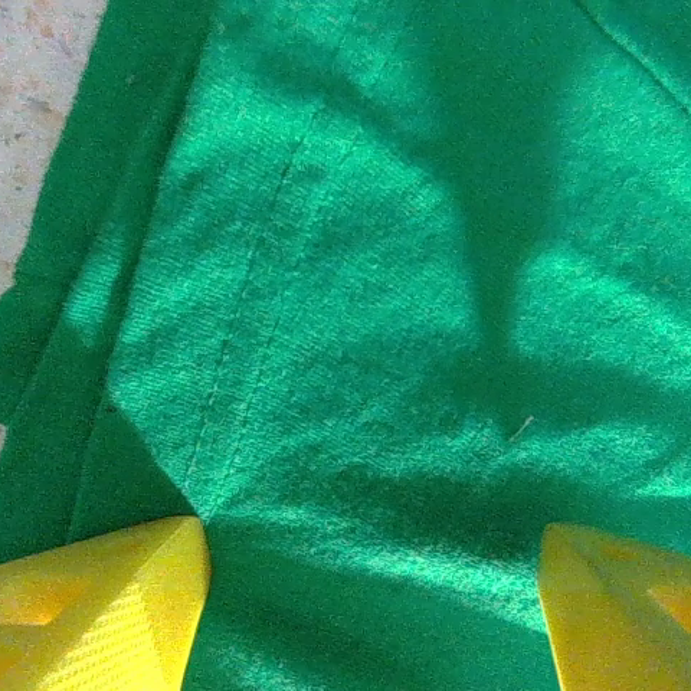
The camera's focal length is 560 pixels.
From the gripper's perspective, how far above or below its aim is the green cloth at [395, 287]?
Looking through the wrist camera, the vertical separation between the gripper's forward line and the green cloth at [395, 287] is 4.1 cm up.
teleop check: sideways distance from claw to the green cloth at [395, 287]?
The arm's lateral step to align the jaws with the green cloth at [395, 287] is 0.4 cm to the right.
